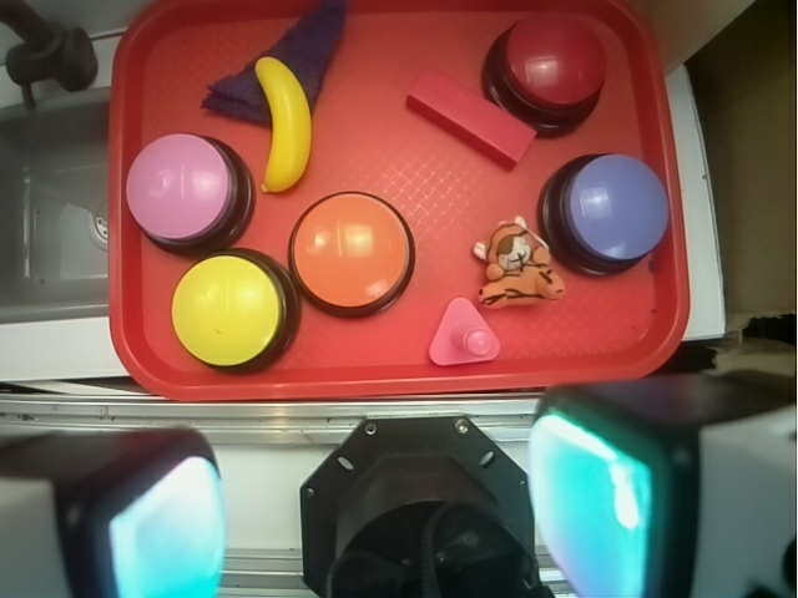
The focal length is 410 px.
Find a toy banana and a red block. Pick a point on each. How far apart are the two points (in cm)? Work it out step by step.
Toy banana: at (286, 122), depth ≈ 26.6 cm
Red block: at (473, 115), depth ≈ 28.2 cm
Gap across the image ≈ 12.7 cm
Depth gap = 28.2 - 26.6 = 1.6 cm
Total distance = sqrt(gap across the image^2 + depth gap^2) = sqrt(12.7^2 + 1.6^2) = 12.8 cm
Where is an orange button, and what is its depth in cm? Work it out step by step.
Pixel: (350, 252)
Edges: (350, 192), (350, 317)
Apparent size = 317 - 192 = 125 px
True size ≈ 8.1 cm
Distance = focal length * true size / apparent size = 410 * 8.1 / 125 = 26.6 cm
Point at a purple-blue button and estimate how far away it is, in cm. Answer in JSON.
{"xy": [605, 211], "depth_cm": 26.4}
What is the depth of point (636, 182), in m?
0.265
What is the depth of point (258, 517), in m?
0.283
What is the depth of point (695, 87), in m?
0.306
